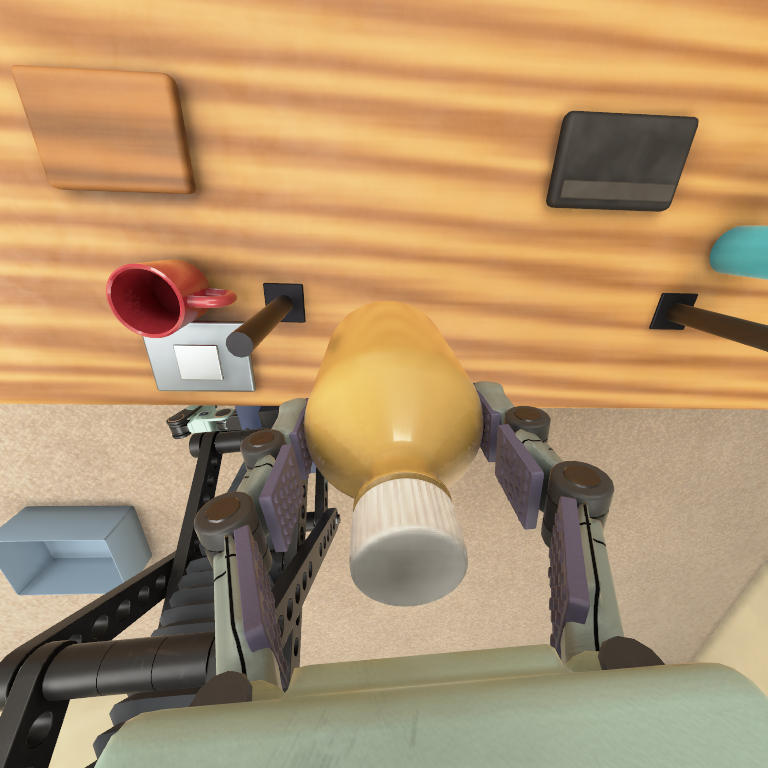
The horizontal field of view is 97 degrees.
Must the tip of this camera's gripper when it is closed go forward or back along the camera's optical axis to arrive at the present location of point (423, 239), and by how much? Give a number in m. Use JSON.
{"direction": "forward", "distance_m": 0.223}

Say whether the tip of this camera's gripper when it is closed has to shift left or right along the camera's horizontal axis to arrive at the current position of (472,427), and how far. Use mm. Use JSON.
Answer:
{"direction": "right", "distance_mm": 27}

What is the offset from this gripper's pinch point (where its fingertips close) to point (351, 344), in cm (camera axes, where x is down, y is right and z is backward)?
(-3.4, -1.7, 0.9)

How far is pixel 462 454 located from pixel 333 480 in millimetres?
48

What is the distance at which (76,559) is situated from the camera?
1.561m

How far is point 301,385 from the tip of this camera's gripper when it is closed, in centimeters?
31.1

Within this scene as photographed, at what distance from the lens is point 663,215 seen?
14.24 inches

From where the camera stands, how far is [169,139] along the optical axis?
0.991 ft

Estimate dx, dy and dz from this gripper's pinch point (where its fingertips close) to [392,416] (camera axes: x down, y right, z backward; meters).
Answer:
(-0.008, -0.001, 0.034)

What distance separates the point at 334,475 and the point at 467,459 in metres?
0.048

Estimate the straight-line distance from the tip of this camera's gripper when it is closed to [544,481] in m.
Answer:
0.059

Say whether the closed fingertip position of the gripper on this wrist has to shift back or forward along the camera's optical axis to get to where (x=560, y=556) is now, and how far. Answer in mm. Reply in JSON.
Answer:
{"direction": "back", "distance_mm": 67}

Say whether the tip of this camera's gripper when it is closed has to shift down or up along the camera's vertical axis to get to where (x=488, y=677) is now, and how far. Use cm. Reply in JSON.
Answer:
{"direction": "down", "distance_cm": 2.0}

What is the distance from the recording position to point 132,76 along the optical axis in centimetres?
28.3

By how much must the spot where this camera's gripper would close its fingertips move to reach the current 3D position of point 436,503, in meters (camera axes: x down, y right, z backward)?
(0.010, 0.009, 0.058)

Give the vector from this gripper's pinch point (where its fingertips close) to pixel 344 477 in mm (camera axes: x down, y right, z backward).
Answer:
(13, -17, 25)

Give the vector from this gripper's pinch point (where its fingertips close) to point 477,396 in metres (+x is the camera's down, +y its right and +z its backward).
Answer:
(-0.014, 0.030, 0.015)

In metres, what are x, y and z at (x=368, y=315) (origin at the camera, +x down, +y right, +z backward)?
(-0.033, -0.007, -0.161)

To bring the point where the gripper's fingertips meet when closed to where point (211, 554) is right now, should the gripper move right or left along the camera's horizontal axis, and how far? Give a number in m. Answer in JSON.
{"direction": "left", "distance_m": 0.048}

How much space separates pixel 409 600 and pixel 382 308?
0.125 metres
